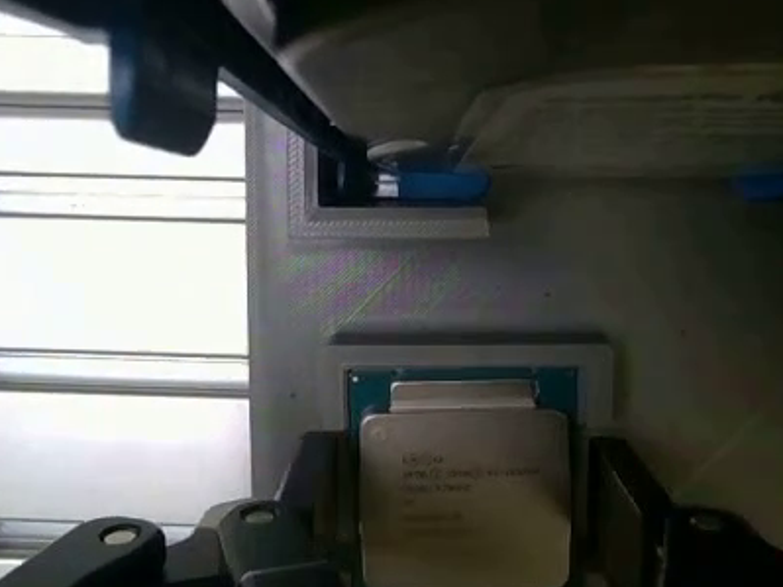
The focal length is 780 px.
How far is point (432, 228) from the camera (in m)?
0.125
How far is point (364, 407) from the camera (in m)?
0.156
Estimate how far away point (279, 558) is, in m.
0.093
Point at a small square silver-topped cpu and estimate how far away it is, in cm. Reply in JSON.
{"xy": [466, 480], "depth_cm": 15.1}
